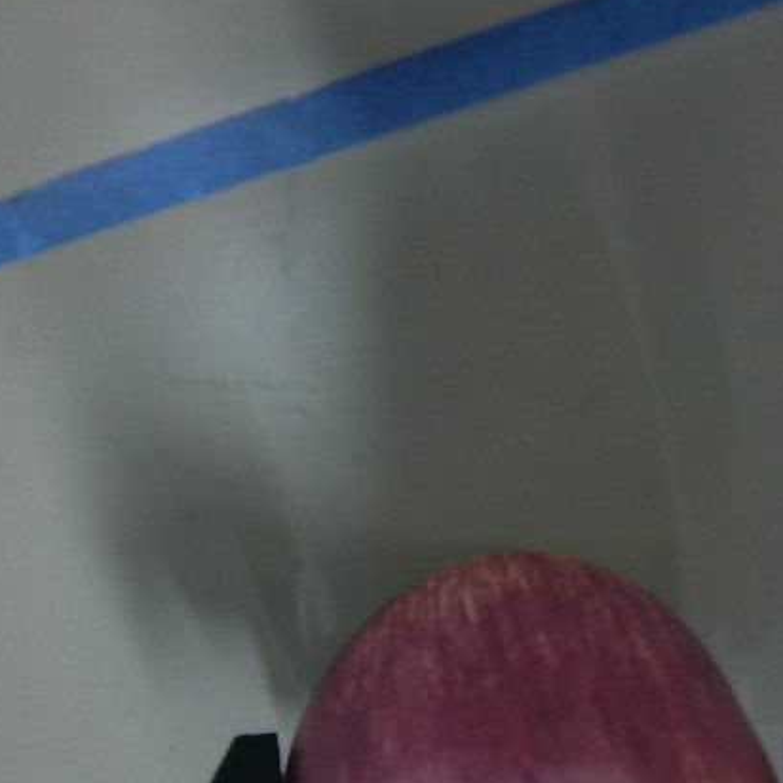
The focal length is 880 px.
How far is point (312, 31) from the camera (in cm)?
13.7
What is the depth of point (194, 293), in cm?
14.7
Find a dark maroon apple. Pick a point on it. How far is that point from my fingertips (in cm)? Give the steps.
Where the fingertips would meet: pixel (531, 752), depth: about 16.0 cm
Dark maroon apple: pixel (523, 728), depth: about 12.4 cm
Forward = object depth - fingertip depth = 12.4 - 16.0 = -3.6 cm
Right of the fingertips: about -0.4 cm
Down from the fingertips: about -1.6 cm
Straight-line distance = sqrt(forward^2 + right^2 + down^2) = sqrt((-3.6)^2 + (-0.4)^2 + (-1.6)^2) = 4.0 cm
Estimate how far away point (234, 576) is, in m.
0.161
